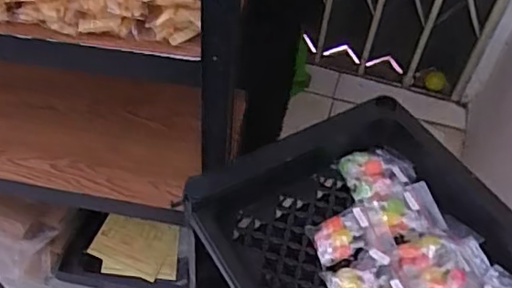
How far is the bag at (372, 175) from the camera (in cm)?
57.7
